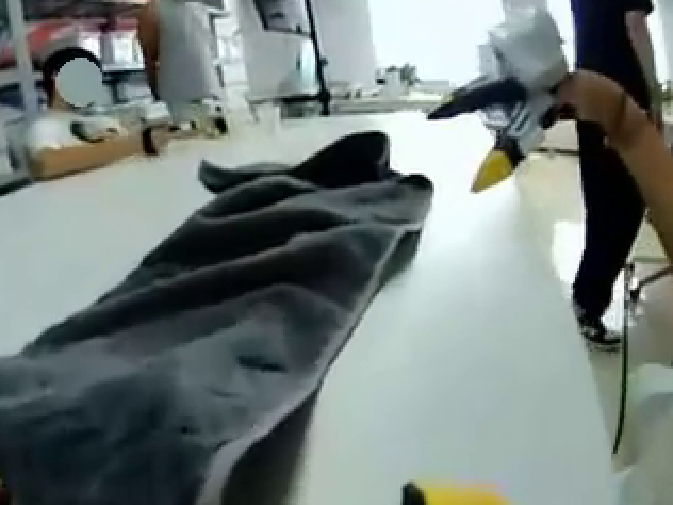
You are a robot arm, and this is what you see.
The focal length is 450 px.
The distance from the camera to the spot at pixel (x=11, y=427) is 5.5 inches.
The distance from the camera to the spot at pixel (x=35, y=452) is 5.3 inches.
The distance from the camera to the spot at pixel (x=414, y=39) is 210.2 inches.
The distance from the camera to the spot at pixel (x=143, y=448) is 5.3 inches.
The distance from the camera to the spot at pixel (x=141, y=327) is 10.2 inches.
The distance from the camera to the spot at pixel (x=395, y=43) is 212.5 inches.
